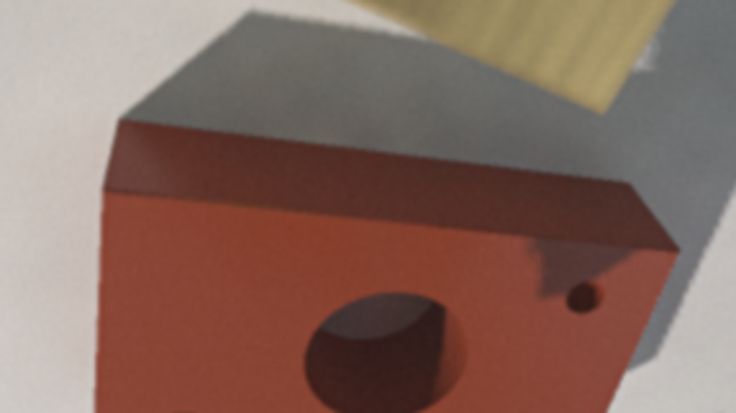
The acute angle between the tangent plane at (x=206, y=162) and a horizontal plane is 90°.
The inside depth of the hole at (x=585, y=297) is 5 mm.
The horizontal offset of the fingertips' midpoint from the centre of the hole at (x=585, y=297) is 34 mm.
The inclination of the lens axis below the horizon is 59°.
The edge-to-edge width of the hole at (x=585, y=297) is 8 mm.
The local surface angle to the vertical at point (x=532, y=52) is 90°.
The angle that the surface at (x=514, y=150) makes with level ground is 0°.
